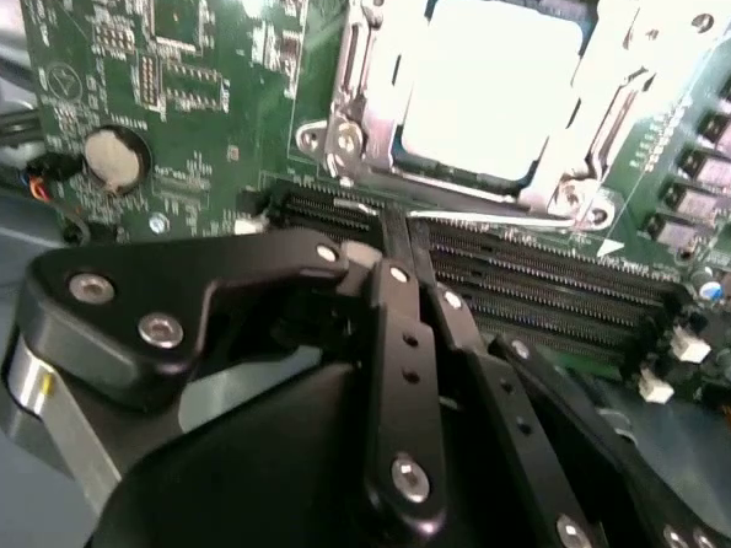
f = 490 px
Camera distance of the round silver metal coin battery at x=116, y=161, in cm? 16 centimeters
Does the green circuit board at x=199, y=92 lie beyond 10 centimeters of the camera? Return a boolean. true
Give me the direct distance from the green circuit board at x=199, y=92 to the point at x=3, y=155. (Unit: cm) 11 centimeters
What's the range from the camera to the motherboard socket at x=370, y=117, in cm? 14 centimeters
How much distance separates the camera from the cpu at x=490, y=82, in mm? 132 millimeters
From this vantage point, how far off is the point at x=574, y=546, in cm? 6 centimeters
